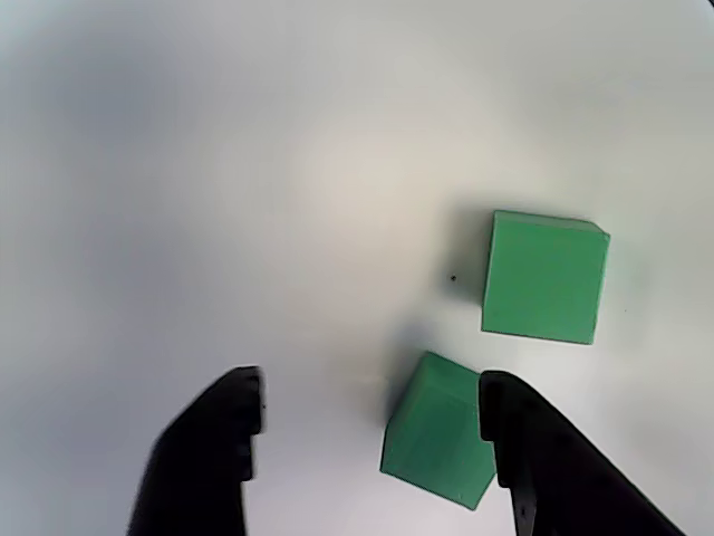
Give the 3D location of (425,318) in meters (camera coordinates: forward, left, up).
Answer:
(0.128, -0.005, -0.011)

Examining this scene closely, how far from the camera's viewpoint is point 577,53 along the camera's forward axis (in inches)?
4.72

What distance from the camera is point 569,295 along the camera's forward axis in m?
0.113

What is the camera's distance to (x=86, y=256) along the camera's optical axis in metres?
0.130

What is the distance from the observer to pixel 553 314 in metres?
0.113

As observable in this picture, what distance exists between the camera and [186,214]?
12.7cm

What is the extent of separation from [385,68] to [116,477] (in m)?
0.121

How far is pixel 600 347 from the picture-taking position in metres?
0.127

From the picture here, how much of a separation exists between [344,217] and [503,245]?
0.111ft

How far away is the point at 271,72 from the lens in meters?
0.123

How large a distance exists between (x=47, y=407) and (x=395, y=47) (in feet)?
0.417

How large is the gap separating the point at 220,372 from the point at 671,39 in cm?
12.8

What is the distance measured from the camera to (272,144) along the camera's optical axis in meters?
0.125

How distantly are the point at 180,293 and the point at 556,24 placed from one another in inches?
4.01

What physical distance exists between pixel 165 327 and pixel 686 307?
119mm

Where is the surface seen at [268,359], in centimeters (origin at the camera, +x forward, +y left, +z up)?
(13.0, 2.9, -2.1)

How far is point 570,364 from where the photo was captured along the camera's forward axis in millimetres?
128

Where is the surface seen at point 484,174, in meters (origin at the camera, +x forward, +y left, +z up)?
(0.124, -0.017, 0.018)
